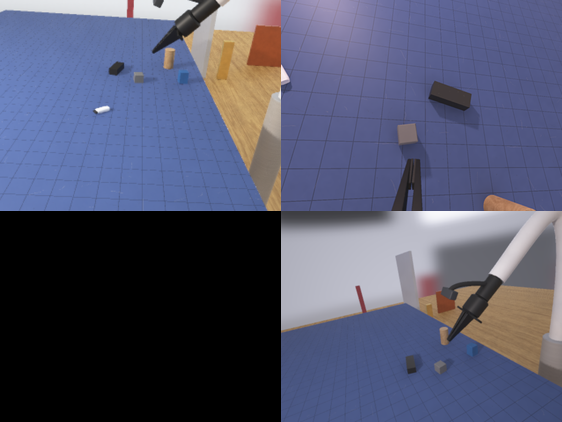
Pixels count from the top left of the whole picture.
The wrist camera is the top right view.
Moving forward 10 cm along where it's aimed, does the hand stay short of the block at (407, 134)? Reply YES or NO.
NO
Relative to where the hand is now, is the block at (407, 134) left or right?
With the gripper as reference, the block at (407, 134) sits to the left.
